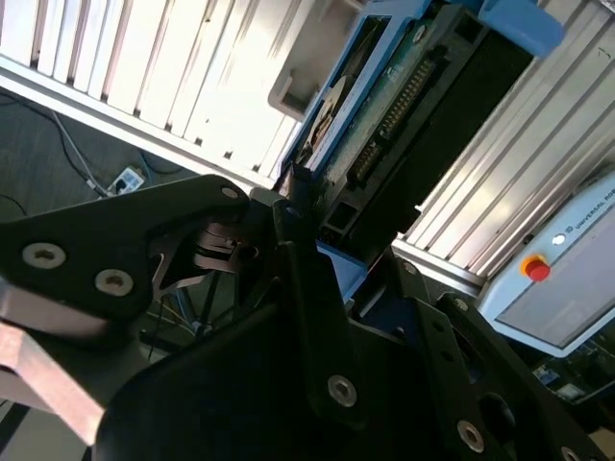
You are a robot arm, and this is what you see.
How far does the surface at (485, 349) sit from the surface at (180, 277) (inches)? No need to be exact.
Roughly 4 in.
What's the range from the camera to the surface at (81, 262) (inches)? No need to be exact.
Roughly 3 in.
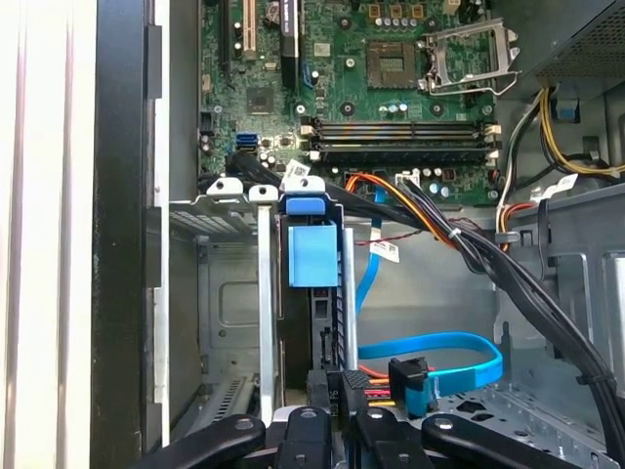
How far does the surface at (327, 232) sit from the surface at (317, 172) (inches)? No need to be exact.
Roughly 6 in.
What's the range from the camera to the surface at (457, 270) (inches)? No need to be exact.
Roughly 13 in.
